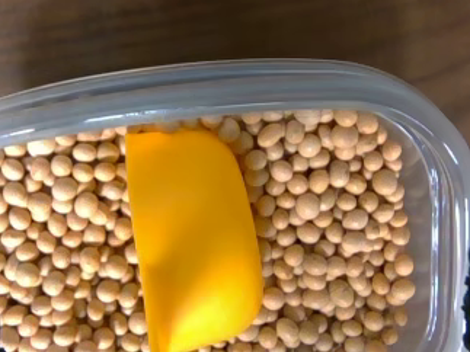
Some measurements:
Query: The gripper tips — how far from the yellow scoop near (191, 210) in centimeters? A rough figure will do. Write numbers in words.
Result: Four centimetres
